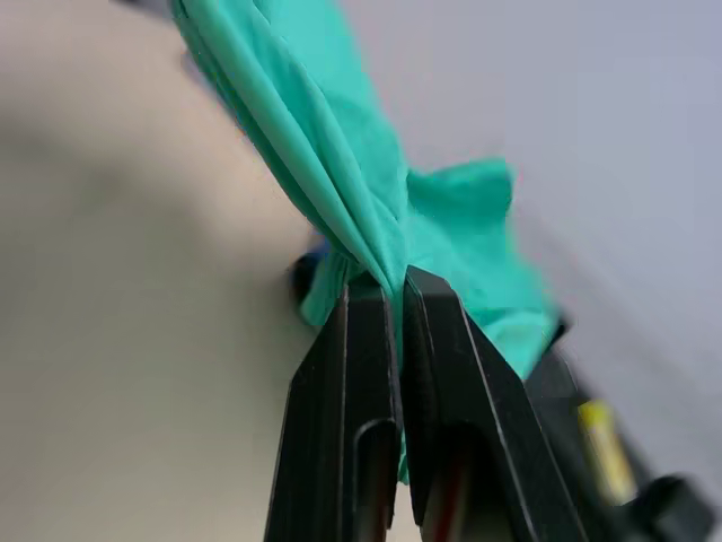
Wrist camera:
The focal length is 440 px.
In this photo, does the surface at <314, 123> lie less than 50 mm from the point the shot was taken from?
no
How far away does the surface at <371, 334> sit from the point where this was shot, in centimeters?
6.9
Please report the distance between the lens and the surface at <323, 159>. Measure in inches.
3.7
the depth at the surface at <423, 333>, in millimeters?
69
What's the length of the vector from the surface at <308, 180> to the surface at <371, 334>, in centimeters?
3.6
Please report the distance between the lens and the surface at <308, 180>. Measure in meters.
0.088
